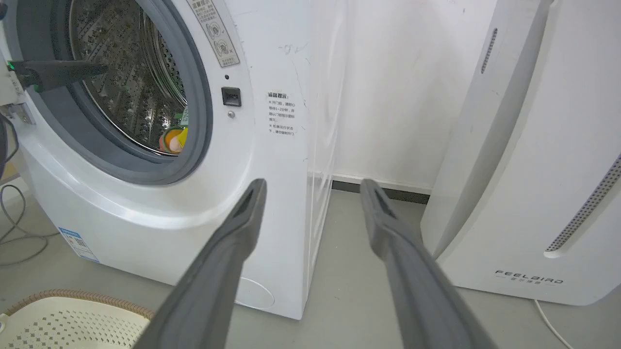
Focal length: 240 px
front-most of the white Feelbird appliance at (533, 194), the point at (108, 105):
the white Feelbird appliance at (533, 194)
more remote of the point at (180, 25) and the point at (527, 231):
the point at (527, 231)
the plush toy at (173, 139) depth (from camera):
49.3 cm
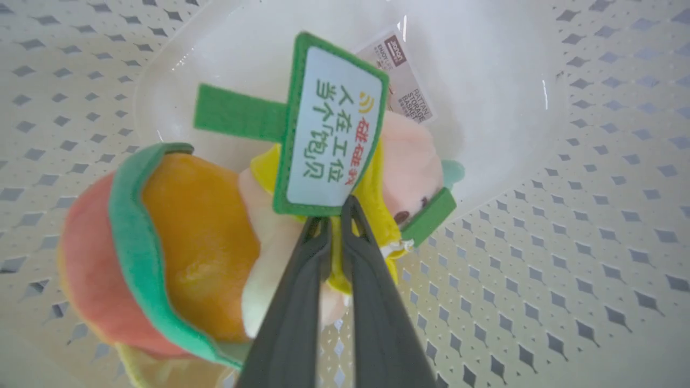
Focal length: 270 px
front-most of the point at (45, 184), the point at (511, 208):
the point at (45, 184)
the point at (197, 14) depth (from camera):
15.2 cm
